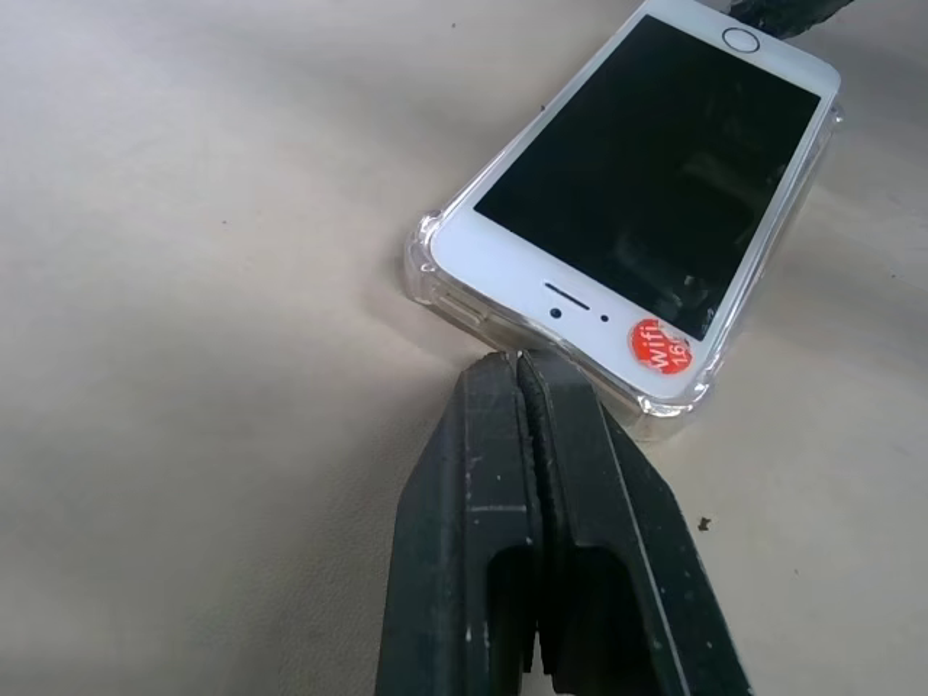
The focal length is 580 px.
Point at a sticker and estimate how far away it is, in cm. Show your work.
Location: (659, 351)
Endpoints: (632, 328), (685, 367)
Size in pixels = sqrt((685 - 632)^2 + (367 - 328)^2) = 66 px
Real size: about 1.2 cm
Distance from the camera = focal length * real size / size in pixels = 580 * 1.2 / 66 = 10.5 cm
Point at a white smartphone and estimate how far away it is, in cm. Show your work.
Location: (619, 225)
Endpoints: (542, 111), (766, 251)
Size in pixels = sqrt((766 - 542)^2 + (251 - 111)^2) = 264 px
Real size: about 5.7 cm
Distance from the camera = focal length * real size / size in pixels = 580 * 5.7 / 264 = 12.5 cm
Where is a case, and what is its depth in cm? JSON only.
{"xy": [653, 419], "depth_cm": 9.9}
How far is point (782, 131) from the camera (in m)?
0.138
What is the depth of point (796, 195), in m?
0.130
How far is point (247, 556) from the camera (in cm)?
8.5
